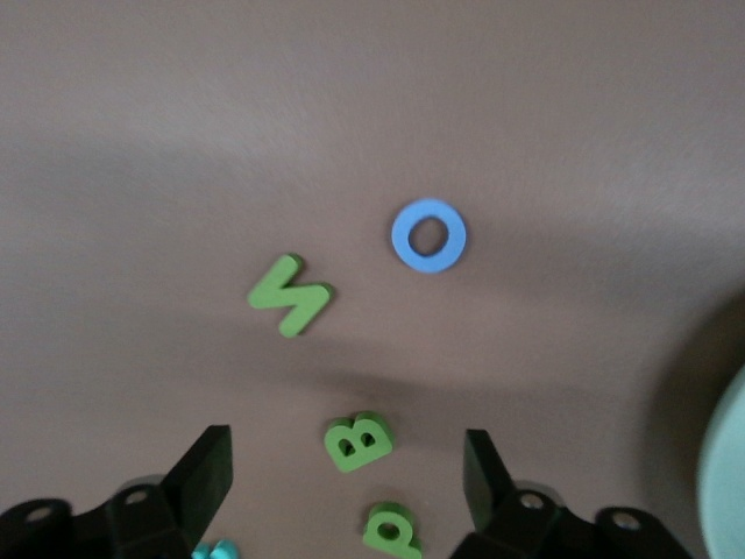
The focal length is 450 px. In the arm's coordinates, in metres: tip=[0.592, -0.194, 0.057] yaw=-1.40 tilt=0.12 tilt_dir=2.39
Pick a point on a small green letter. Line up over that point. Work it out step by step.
Small green letter: at (355, 443)
Where the gripper would land: (368, 387)
Error right in the picture ≈ -0.006 m
Error up in the picture ≈ -0.026 m
Picture right, in the arm's axes = (cos(yaw), sin(yaw)) = (cos(-1.40), sin(-1.40)) = (0.170, -0.985)
Picture up, in the arm's axes = (-sin(yaw), cos(yaw)) = (0.985, 0.170)
Move = error right * picture right + error up * picture up = -0.006 * (0.170, -0.985) + (-0.026) * (0.985, 0.170) = (-0.027, 0.001) m
Goal = tip + move = (0.592, -0.194) + (-0.027, 0.001) = (0.565, -0.193) m
Distance to move = sqrt((-0.027)^2 + 0.001^2) = 0.027 m
Lined up to begin with (within 0.02 m)? 0.027 >= 0.02, so no
